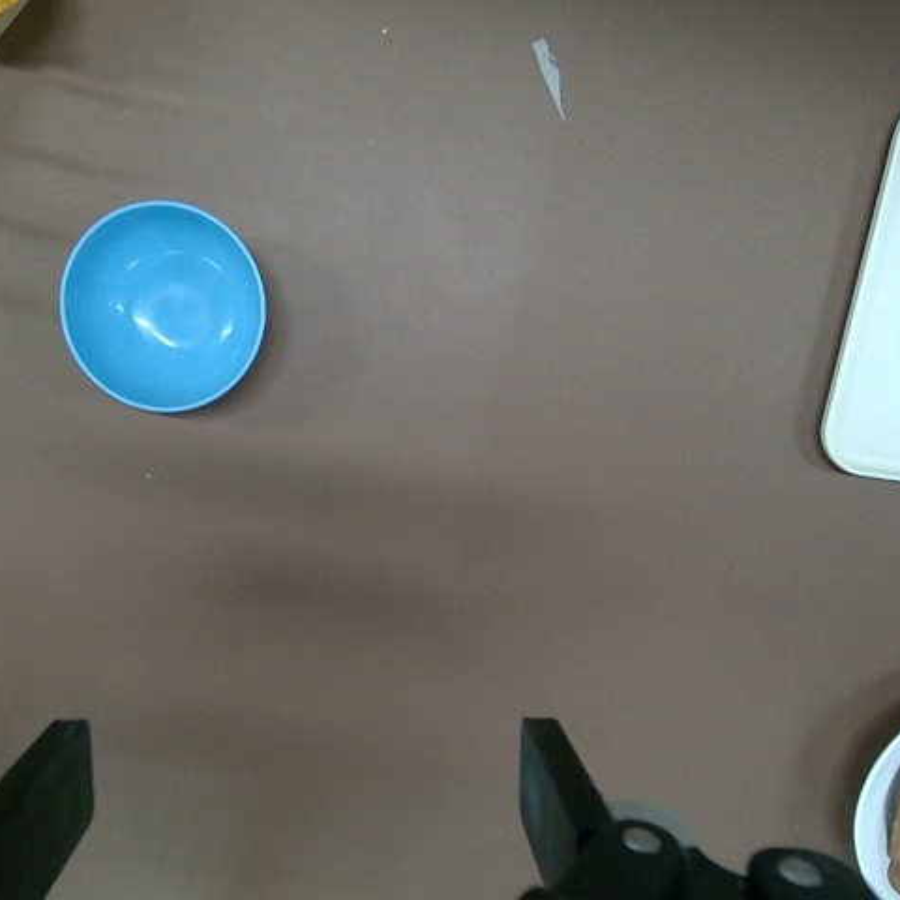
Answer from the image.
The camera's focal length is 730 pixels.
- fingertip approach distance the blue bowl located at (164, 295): 0.36 m
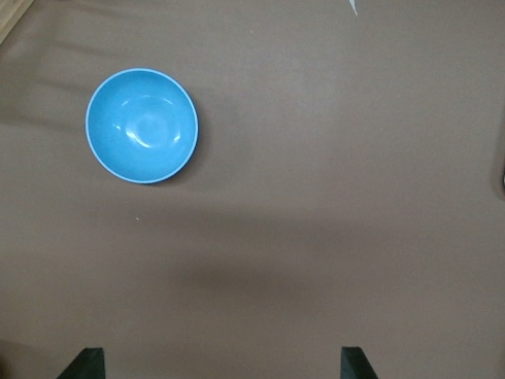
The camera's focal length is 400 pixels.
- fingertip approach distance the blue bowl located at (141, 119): 0.36 m
